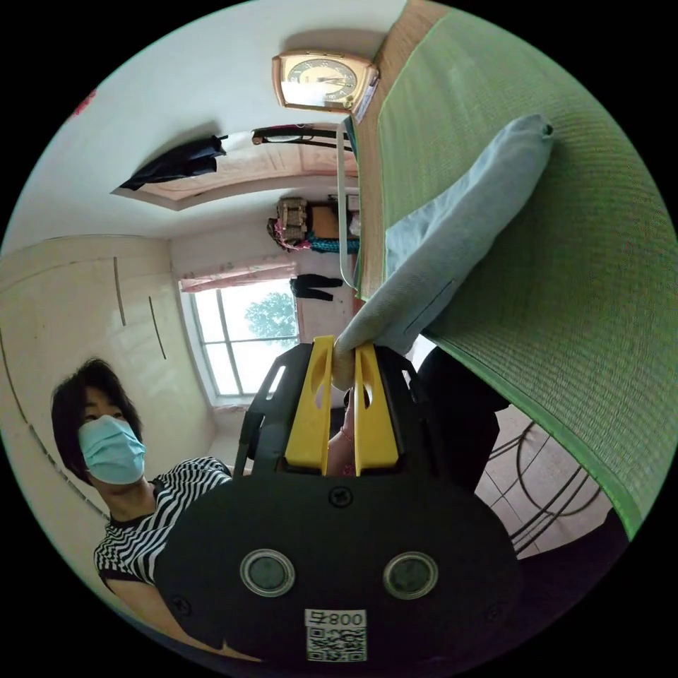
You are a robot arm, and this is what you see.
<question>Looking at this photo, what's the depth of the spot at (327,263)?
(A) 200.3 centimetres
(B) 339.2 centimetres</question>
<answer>B</answer>
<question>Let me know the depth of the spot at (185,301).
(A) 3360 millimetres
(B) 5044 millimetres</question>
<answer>A</answer>
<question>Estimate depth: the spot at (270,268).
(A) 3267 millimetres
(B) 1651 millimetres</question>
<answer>A</answer>
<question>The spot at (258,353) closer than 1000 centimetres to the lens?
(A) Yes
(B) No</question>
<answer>A</answer>
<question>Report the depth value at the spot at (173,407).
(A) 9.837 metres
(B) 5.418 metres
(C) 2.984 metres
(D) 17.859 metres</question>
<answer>C</answer>
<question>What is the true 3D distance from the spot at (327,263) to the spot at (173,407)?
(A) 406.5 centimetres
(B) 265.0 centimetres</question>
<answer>A</answer>
